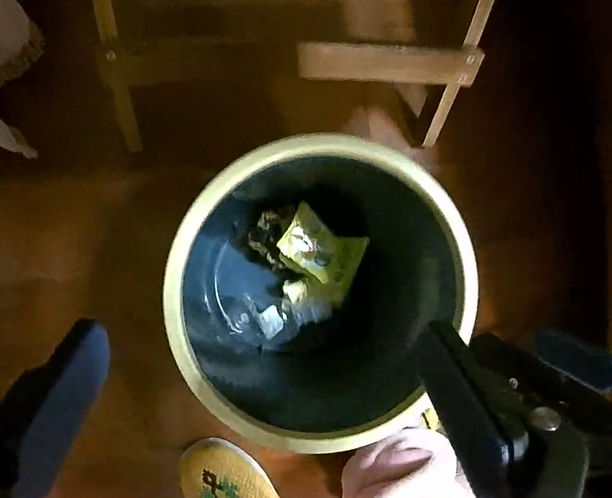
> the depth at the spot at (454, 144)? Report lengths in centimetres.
60.4 centimetres
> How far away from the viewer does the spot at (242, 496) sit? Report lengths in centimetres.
49.4 centimetres
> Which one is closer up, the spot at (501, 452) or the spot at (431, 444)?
the spot at (501, 452)
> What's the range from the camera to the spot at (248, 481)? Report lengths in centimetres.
51.7 centimetres
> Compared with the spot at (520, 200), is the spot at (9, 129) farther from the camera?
nope
